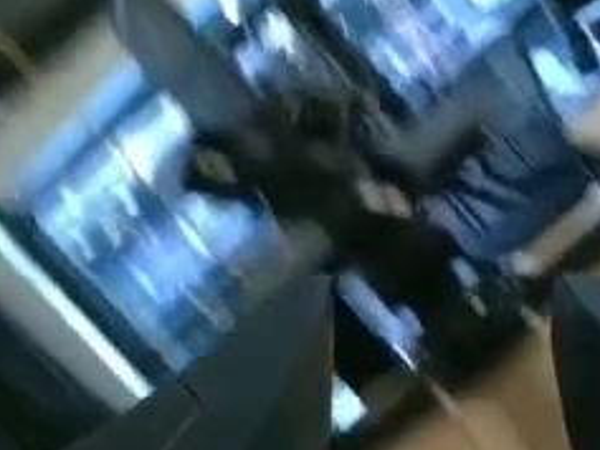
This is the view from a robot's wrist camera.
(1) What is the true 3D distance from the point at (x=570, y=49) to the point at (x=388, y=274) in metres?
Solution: roughly 2.92 m
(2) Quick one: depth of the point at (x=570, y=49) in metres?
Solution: It's about 3.35 m away.
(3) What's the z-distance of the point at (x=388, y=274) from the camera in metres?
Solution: Depth: 0.76 m.
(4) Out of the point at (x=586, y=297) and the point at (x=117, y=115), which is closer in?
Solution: The point at (x=586, y=297) is closer.
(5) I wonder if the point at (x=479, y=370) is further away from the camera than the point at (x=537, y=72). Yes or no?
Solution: no
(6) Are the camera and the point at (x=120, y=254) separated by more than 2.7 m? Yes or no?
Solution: yes
